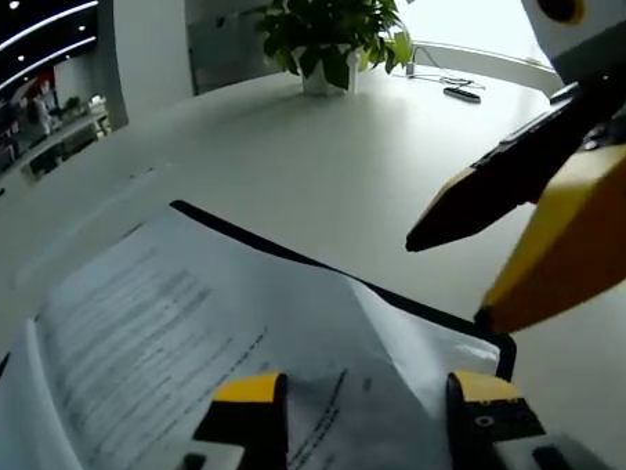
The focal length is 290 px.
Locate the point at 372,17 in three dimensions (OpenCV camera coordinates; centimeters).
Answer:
(9.8, -45.0, 46.9)

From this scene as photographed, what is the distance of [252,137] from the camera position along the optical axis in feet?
1.377

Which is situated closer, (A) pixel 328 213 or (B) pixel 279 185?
(A) pixel 328 213

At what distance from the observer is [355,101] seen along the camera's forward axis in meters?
0.567

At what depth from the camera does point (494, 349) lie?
0.119m

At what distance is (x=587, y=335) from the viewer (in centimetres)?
11.1

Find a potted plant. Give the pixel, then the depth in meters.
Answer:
(332,31), 0.500 meters

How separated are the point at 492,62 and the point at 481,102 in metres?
1.448

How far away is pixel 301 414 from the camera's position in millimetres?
106

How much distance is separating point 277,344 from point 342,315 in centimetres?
3.6

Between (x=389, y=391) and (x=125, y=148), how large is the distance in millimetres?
663

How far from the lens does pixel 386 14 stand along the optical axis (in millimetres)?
505

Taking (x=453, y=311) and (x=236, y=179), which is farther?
(x=236, y=179)

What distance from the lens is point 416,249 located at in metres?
0.136

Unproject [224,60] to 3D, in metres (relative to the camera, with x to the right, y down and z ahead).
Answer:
(-1.024, -1.839, 2.615)

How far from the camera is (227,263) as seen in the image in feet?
0.635

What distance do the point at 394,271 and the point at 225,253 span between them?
0.117 meters

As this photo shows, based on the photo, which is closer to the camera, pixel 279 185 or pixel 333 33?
pixel 279 185
